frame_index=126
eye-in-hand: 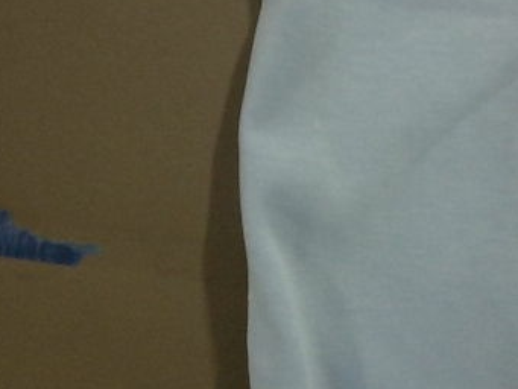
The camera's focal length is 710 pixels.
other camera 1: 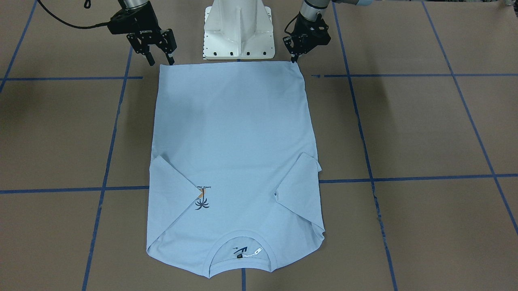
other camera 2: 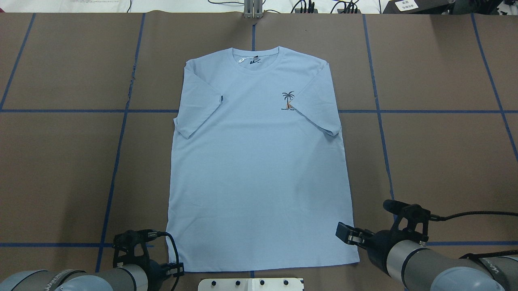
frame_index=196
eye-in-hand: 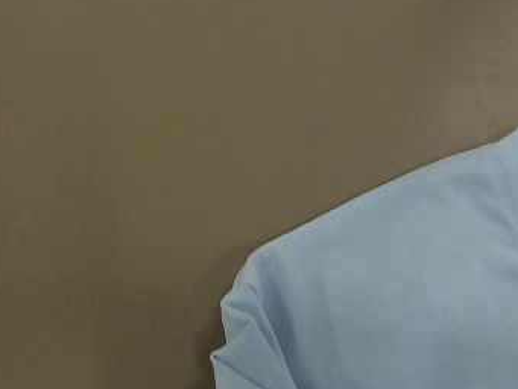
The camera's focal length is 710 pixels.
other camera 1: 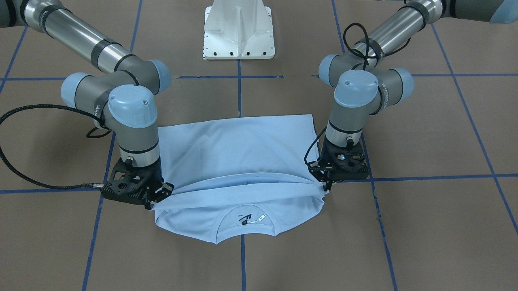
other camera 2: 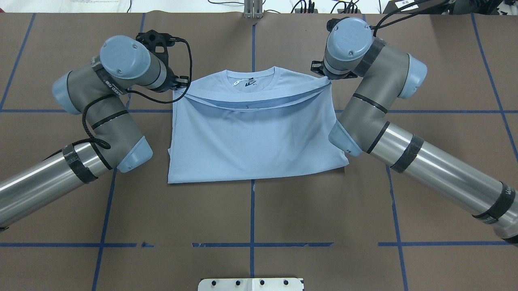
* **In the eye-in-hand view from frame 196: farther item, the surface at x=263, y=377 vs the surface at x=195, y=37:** surface at x=195, y=37
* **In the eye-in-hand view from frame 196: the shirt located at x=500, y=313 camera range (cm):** 27.5
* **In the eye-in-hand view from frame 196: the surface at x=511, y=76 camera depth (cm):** 31.3
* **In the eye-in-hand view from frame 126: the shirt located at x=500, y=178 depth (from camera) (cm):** 18.2
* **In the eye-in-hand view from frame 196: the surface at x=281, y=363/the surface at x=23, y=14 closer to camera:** surface at x=281, y=363
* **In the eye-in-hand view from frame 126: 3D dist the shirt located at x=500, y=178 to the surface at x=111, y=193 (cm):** 9.8
